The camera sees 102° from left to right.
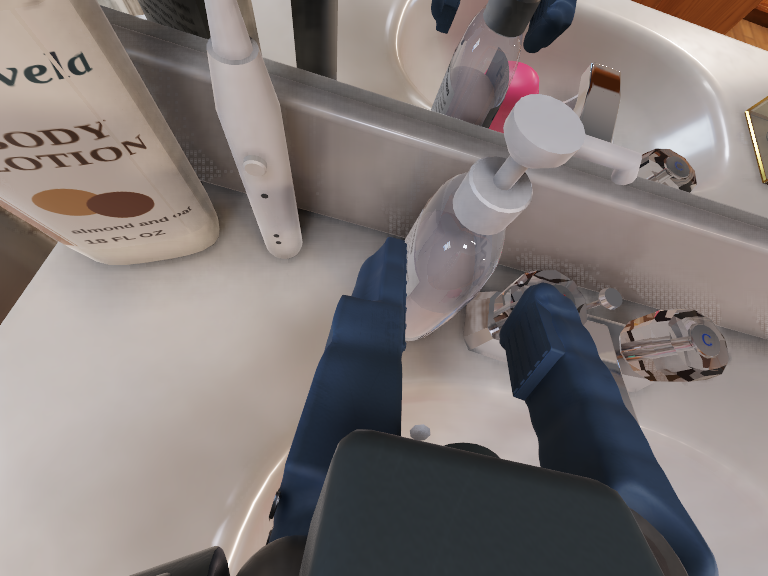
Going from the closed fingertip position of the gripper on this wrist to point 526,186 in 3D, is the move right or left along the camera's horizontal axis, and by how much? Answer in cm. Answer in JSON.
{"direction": "right", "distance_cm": 4.9}

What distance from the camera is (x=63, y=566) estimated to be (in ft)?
0.57

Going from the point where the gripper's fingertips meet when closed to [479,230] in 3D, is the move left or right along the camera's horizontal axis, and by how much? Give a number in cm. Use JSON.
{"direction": "right", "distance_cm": 3.3}

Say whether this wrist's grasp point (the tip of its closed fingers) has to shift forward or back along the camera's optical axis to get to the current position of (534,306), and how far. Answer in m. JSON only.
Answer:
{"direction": "back", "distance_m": 0.020}

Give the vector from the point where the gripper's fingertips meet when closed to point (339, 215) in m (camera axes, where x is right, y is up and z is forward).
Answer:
(-0.045, 0.054, 0.116)

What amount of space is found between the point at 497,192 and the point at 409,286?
68 mm

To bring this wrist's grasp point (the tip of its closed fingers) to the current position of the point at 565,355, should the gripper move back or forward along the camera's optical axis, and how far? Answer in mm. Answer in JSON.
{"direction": "back", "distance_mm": 44}

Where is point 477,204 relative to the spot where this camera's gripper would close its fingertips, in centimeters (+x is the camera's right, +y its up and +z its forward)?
(2.9, 2.4, -2.9)

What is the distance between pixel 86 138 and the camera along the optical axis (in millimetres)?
134

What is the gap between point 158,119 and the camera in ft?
0.52

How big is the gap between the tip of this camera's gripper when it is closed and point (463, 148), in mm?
90

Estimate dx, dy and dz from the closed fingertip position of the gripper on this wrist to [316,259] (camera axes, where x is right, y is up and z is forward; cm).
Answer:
(-6.3, 1.5, 10.9)

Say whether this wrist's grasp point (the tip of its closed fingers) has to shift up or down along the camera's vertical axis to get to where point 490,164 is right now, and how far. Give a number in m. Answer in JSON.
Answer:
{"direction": "up", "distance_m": 0.041}

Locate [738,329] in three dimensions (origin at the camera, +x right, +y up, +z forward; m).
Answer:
(0.342, -0.040, 0.302)

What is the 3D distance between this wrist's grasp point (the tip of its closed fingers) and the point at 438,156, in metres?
0.08

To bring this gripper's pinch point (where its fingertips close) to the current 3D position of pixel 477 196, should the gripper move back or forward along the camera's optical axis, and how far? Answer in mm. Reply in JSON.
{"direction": "back", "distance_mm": 31}

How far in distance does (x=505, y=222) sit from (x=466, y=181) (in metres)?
0.02

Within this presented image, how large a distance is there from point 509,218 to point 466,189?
20 millimetres

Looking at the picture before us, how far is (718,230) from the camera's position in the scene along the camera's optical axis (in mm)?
198

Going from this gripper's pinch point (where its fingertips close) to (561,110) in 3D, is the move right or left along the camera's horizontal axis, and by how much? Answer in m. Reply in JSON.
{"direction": "right", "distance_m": 0.049}
